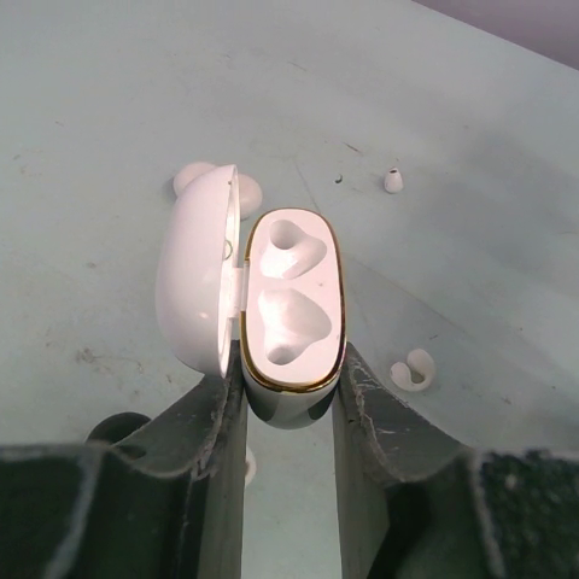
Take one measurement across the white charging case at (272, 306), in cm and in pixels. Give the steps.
Physical size ≈ 4.3 cm
Edge pixels: (164, 243), (344, 348)
Size in the image = √((344 - 164)² + (348 - 243)²) = 208 px
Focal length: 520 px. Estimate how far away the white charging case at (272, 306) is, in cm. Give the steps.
Distance from the camera = focal length · physical size / size in the image = 520 · 4.3 / 208 = 10.8 cm
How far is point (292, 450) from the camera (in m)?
0.283
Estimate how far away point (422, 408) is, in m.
0.307
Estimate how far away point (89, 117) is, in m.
0.447
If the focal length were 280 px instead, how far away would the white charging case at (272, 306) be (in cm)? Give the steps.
Distance from the camera = focal length · physical size / size in the image = 280 · 4.3 / 208 = 5.8 cm
